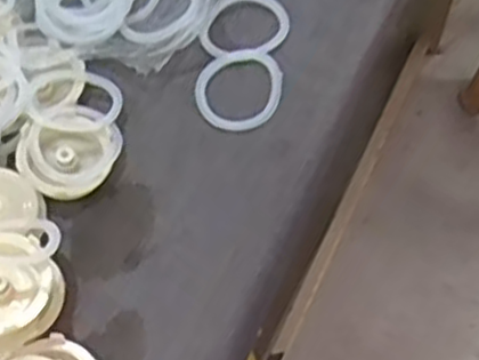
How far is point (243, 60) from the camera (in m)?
0.53
